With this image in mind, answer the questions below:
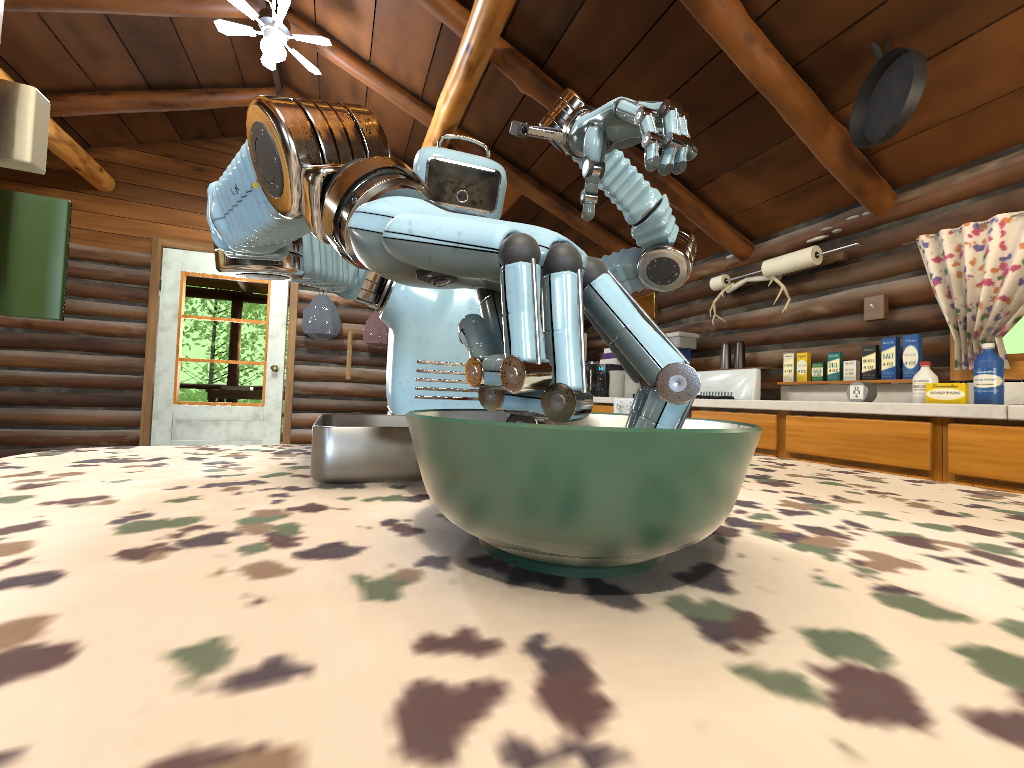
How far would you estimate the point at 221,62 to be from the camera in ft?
8.828

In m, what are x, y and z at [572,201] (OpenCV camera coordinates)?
(0.443, -1.338, 2.985)

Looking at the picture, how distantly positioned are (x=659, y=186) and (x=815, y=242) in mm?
923

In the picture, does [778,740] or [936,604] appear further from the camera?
[936,604]

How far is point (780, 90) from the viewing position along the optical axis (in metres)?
1.654

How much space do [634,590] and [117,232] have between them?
444.3 cm

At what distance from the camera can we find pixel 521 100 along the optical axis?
2.345 m

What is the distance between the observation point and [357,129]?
25.4cm

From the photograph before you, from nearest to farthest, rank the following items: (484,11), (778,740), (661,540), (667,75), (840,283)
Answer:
(778,740)
(661,540)
(484,11)
(667,75)
(840,283)

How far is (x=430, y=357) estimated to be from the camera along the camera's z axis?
0.828 m

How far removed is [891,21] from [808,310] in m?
1.257

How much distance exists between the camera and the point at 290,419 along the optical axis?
3521mm

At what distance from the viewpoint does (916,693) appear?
92mm

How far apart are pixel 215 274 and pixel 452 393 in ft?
11.366

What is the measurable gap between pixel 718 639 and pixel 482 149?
3.109 meters

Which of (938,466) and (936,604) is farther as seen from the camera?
(938,466)

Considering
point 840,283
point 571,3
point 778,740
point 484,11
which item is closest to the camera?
point 778,740

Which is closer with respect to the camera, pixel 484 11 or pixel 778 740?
pixel 778 740

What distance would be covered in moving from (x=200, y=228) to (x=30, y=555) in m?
4.177

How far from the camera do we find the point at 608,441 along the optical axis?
11.4cm

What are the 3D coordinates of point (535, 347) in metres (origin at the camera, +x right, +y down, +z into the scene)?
(0.009, -0.014, 0.158)

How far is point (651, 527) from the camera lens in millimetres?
123

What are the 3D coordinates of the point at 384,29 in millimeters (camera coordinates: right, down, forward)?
(-705, -1960, 2252)
